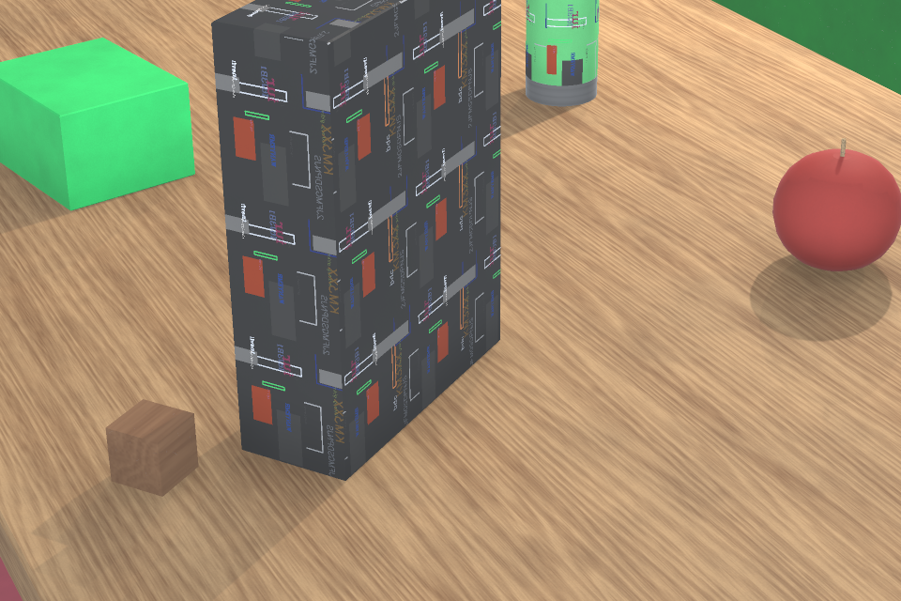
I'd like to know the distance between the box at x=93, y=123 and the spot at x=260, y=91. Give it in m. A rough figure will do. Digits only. 0.36
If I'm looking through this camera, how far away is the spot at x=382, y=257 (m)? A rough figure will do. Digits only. 0.86
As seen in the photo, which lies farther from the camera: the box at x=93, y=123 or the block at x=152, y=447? box
